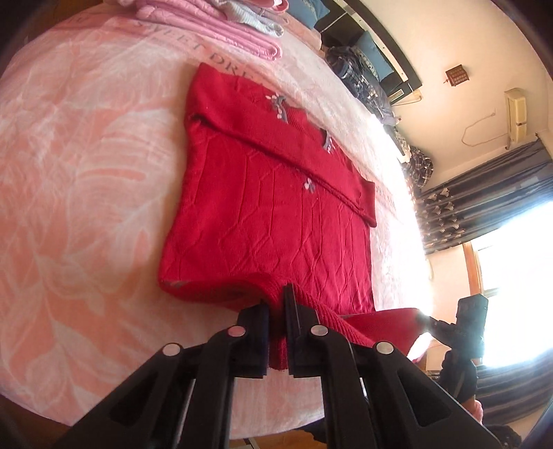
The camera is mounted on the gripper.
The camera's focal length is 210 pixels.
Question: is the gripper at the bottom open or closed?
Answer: it looks nearly closed, with its black fingers close together.

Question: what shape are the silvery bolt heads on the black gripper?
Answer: round

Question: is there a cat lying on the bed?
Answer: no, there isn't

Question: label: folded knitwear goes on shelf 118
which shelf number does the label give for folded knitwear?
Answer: the label says shelf 118.

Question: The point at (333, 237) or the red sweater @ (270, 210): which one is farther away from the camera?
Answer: the point at (333, 237)

